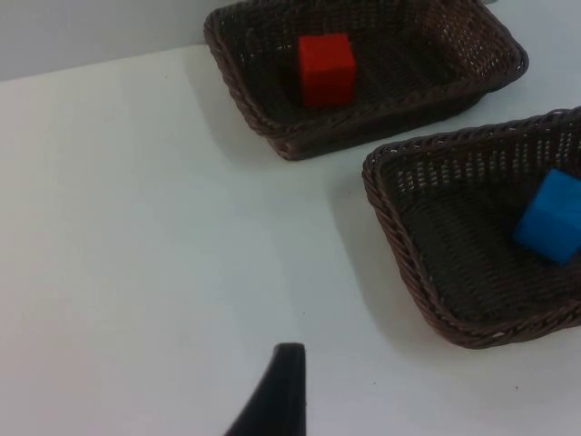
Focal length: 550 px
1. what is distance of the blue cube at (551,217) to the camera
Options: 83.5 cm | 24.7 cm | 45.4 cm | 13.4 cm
45.4 cm
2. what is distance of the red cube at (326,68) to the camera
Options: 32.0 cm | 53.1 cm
53.1 cm
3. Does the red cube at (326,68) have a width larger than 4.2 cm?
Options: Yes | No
Yes
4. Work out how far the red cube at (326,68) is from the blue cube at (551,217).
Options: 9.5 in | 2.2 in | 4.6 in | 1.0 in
9.5 in
